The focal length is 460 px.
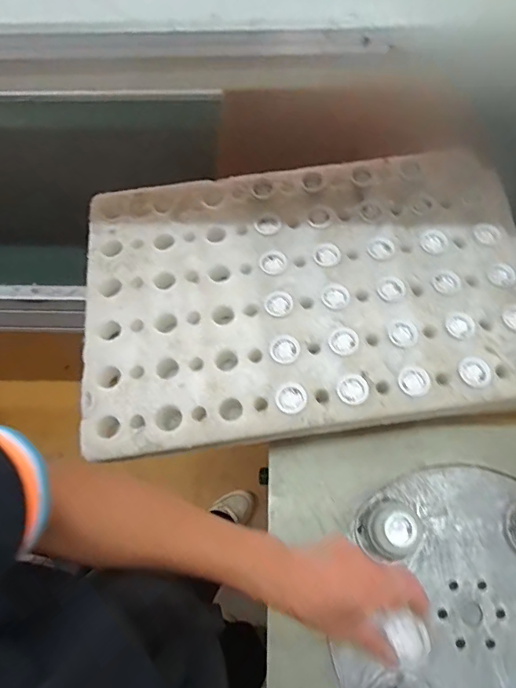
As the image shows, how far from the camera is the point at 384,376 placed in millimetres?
522

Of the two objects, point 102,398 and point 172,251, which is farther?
point 172,251

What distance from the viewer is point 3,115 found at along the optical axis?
2.918 ft

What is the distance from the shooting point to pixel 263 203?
0.637 m

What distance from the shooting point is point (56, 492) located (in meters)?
0.333

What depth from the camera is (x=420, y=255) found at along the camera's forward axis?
1.898 feet

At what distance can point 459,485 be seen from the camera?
58.9 cm

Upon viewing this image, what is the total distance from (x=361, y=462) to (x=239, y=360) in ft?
0.721

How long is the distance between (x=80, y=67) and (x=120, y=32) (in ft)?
0.158

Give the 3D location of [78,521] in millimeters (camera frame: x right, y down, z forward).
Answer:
(-123, 124, 335)

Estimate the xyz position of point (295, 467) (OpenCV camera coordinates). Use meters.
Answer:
(0.054, 0.164, 0.606)

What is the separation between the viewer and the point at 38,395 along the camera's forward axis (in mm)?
1372

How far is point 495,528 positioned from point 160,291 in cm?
52.6

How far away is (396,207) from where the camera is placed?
2.008 ft

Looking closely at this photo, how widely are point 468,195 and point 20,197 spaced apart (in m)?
0.777

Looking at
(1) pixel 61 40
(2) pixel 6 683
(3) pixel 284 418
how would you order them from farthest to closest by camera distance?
(3) pixel 284 418
(1) pixel 61 40
(2) pixel 6 683

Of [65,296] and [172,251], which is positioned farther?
[65,296]

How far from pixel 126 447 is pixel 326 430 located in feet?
0.741

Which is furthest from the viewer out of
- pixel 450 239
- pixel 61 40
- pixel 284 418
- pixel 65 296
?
pixel 65 296

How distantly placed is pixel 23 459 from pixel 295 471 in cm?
38.4

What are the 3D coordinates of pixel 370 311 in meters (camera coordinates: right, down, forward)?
(0.141, -0.040, 0.554)

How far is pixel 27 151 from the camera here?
87.2 centimetres

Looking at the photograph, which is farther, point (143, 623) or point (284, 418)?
point (284, 418)
